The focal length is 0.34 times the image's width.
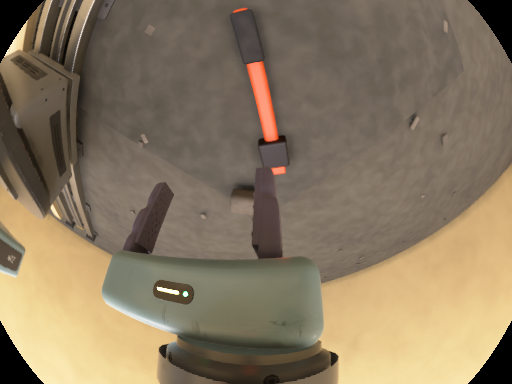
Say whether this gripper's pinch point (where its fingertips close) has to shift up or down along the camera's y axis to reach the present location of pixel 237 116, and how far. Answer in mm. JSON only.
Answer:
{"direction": "up", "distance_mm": 127}

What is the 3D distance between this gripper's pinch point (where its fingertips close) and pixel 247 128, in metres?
0.221

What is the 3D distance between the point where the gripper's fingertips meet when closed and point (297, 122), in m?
0.227

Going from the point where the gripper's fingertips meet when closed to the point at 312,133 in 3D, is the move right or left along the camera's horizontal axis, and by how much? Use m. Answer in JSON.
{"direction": "right", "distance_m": 0.109}

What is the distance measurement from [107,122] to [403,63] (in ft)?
2.094

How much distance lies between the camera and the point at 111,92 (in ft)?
0.745

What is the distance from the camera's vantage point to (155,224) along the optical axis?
10.7 cm

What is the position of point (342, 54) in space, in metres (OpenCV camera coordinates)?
(0.141, -0.224, 0.192)

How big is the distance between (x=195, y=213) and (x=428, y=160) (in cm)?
75.9

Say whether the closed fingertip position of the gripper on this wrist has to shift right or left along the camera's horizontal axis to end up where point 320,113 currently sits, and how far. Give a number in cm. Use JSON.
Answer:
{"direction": "right", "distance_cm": 11.8}

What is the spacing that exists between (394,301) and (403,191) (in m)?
0.893

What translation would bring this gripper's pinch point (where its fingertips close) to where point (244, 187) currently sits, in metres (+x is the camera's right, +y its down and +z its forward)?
(-0.029, -0.001, 0.307)

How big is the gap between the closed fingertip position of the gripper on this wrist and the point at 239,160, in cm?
25.6

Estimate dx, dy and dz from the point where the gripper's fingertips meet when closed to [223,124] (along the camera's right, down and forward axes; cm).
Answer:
(-6.2, -11.7, 18.5)

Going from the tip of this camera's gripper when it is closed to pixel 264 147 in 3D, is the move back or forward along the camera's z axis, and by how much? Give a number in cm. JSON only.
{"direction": "forward", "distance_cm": 19.1}

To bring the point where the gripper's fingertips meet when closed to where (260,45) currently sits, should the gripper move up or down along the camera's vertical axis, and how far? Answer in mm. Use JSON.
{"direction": "up", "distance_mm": 200}

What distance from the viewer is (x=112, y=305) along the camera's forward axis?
49mm

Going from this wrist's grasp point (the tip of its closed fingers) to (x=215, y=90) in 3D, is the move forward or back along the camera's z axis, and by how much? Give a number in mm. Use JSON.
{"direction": "forward", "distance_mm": 136}

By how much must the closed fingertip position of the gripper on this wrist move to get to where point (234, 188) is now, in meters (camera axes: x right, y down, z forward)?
(-0.054, 0.002, 0.311)

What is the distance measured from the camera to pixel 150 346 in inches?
34.61
